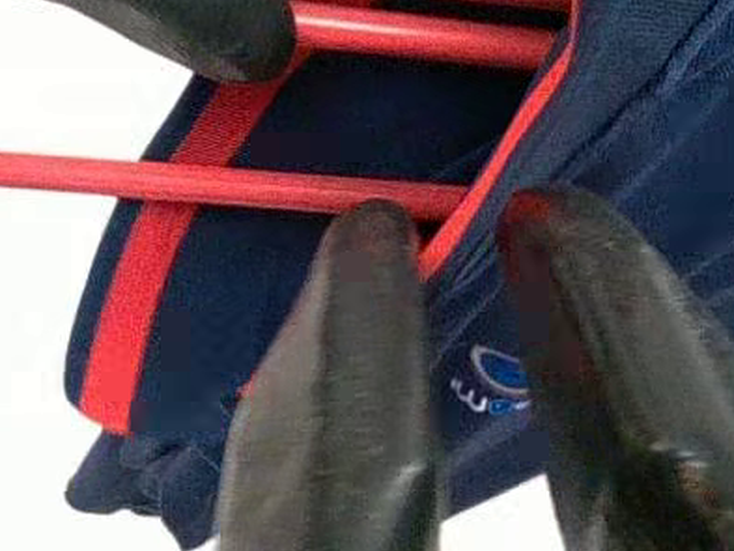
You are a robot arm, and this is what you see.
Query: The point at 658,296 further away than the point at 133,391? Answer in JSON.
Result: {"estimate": false}
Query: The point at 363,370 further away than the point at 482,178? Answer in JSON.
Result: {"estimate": false}
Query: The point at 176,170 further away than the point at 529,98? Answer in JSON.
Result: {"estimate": true}
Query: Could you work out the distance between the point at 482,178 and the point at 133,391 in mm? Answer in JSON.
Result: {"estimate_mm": 107}
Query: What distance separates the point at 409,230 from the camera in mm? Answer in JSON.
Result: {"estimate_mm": 94}
